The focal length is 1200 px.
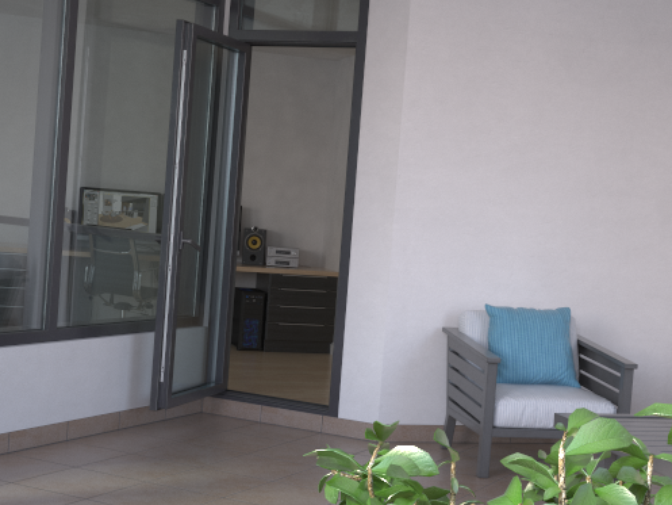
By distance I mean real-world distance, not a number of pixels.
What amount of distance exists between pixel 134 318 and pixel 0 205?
3.88 ft

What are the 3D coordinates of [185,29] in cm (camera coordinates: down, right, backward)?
(-115, -77, -624)

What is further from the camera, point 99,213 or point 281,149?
point 281,149

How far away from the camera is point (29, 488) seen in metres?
5.11

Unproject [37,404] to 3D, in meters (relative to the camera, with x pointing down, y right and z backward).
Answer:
(0.73, -1.43, -5.87)

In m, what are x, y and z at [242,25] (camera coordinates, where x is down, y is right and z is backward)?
(-1.31, -0.53, -6.97)

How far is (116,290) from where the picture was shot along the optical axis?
252 inches

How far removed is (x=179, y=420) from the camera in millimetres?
6794

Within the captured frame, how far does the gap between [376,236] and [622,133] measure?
1.58 metres

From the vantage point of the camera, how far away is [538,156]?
669 centimetres

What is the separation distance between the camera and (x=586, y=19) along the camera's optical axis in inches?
265

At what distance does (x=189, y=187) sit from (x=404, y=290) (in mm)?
1277

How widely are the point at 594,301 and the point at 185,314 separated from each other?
2318mm

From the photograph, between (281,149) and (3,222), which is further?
(281,149)

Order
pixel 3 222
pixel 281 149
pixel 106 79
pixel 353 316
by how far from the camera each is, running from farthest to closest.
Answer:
pixel 281 149 > pixel 353 316 > pixel 106 79 > pixel 3 222

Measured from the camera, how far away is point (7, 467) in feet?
17.9

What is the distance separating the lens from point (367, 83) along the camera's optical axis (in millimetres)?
6554

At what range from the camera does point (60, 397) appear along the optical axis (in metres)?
6.01

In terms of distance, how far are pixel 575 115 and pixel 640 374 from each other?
157cm

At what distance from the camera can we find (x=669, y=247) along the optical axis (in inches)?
274

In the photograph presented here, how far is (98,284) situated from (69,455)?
945mm

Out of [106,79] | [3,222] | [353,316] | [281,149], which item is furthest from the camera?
[281,149]

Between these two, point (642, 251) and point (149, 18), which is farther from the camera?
point (642, 251)
